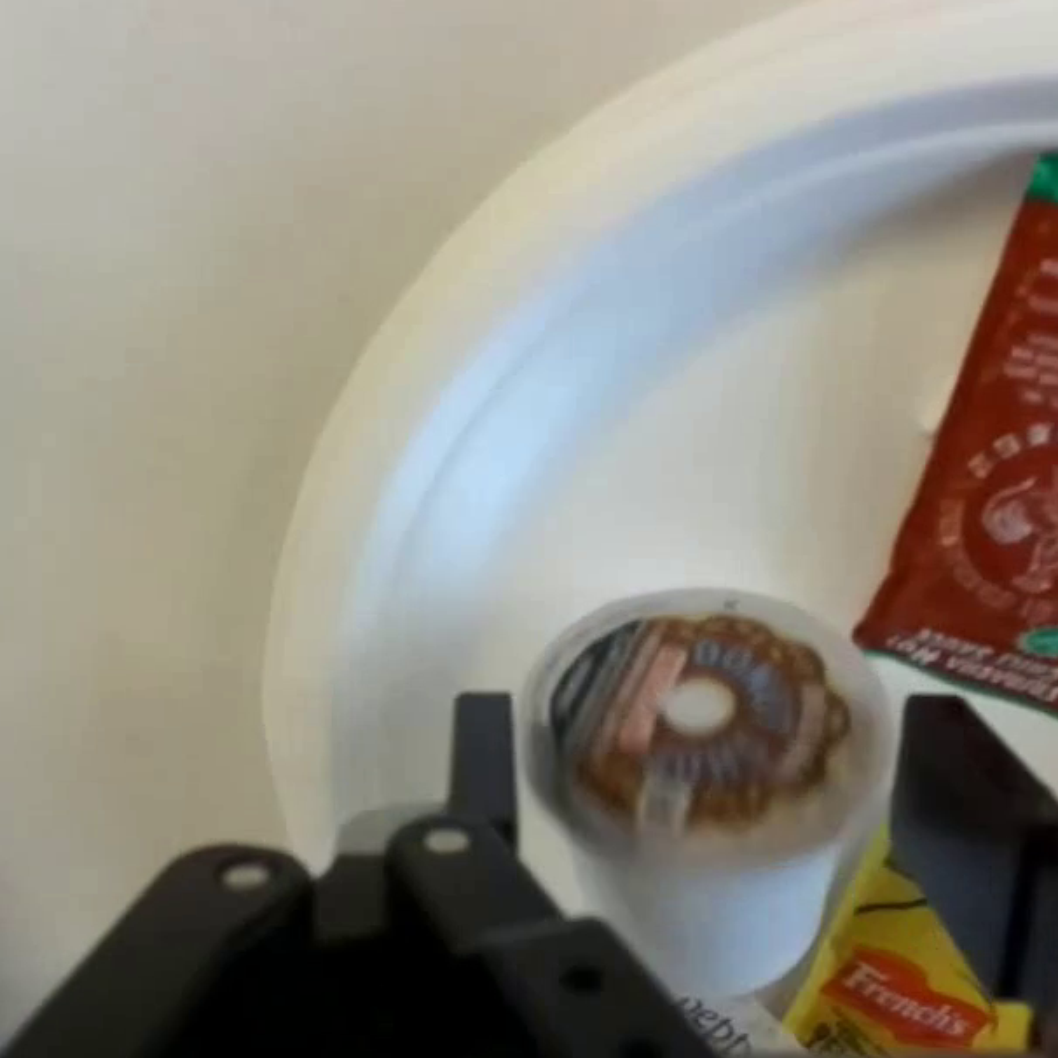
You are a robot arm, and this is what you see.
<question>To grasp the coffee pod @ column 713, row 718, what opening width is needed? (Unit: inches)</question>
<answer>Around 1.8 inches.</answer>
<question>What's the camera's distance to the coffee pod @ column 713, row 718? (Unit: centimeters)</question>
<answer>Around 16.3 centimeters.</answer>
